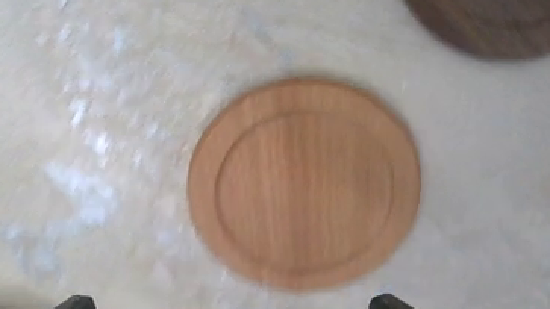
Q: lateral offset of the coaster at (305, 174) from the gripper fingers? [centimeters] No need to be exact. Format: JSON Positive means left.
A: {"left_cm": -3}
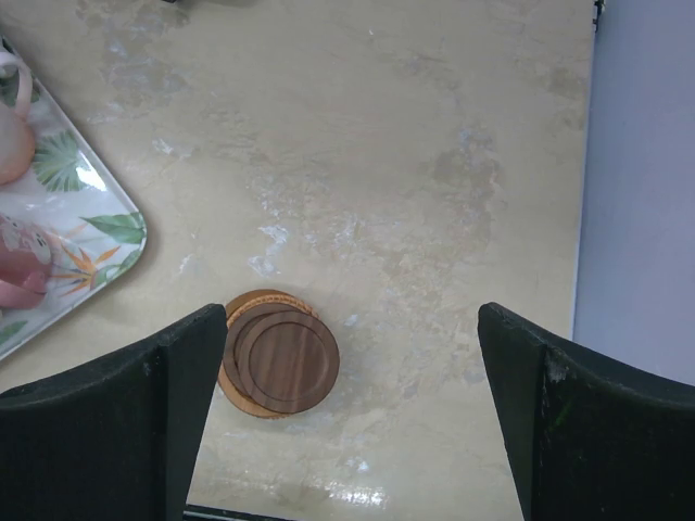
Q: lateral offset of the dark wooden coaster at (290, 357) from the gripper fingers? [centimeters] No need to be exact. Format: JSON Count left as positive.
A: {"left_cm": 6}
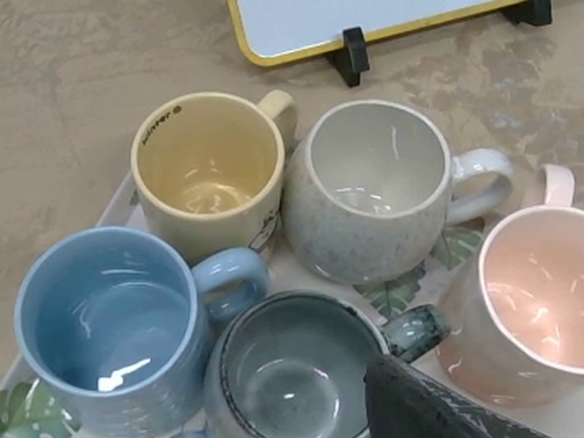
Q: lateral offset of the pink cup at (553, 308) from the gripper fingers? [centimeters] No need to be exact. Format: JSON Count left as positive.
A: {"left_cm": -21}
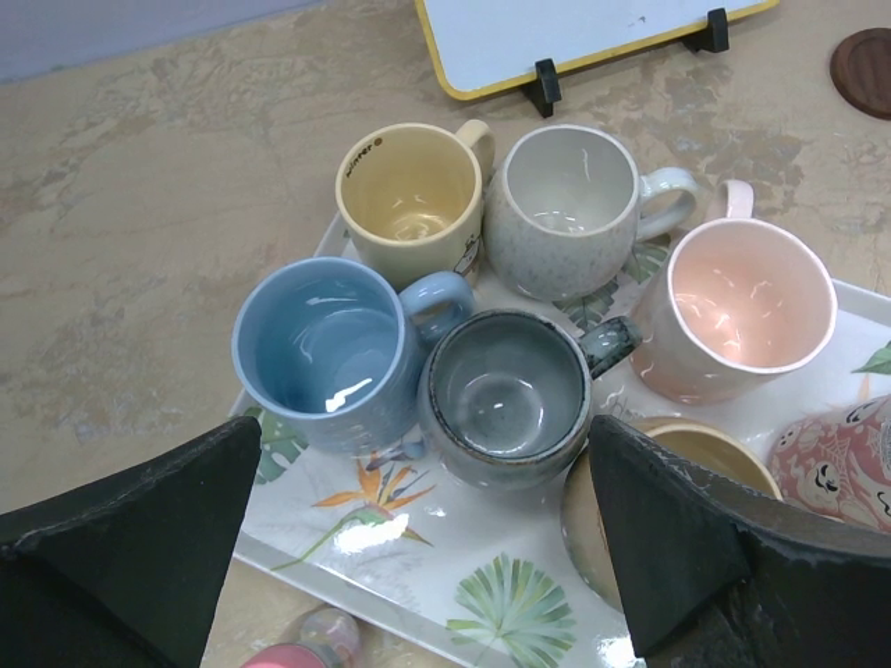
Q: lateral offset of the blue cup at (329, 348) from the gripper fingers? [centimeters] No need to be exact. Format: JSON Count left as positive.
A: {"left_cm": 7}
